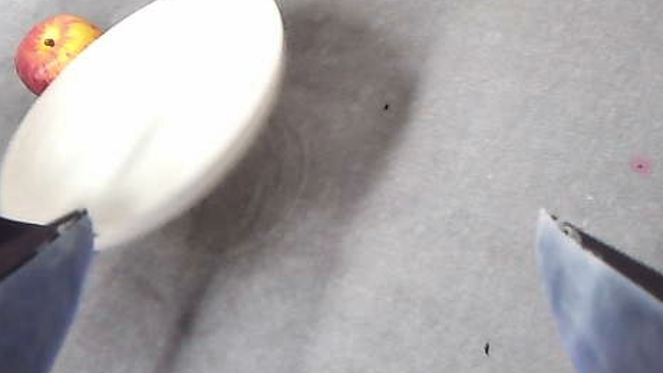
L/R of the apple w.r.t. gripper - Left.
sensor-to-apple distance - 494 millimetres.
